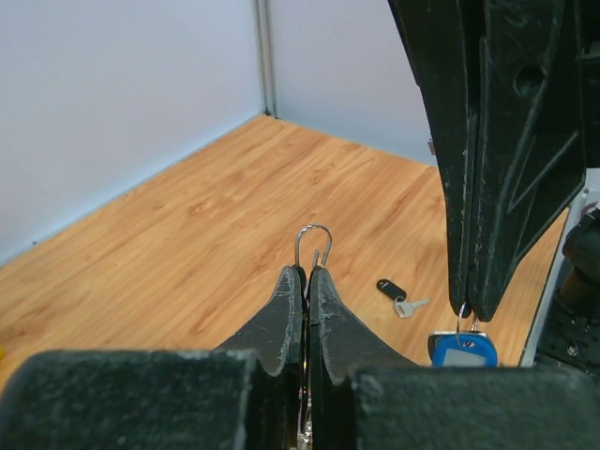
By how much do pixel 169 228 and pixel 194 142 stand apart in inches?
11.10

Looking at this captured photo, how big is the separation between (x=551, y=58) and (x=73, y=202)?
2.533 ft

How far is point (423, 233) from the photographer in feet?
2.160

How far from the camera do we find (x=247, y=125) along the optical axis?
0.982 metres

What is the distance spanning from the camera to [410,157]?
0.912 metres

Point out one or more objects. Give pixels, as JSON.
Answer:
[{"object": "keyring", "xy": [315, 227]}]

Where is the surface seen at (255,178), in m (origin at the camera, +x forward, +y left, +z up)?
(0.800, 0.087, 0.091)

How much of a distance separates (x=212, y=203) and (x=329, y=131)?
1.326ft

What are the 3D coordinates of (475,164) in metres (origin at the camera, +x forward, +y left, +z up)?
(0.138, -0.061, 0.021)

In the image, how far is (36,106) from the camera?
62.5 centimetres

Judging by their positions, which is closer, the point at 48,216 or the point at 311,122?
the point at 48,216

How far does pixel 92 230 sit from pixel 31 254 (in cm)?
9.6

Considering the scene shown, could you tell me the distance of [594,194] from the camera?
720 millimetres

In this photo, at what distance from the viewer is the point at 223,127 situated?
960 mm

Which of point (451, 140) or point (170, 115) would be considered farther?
point (170, 115)

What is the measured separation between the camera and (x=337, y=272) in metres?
0.600

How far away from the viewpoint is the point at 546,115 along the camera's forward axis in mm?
147

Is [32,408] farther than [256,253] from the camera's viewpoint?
No
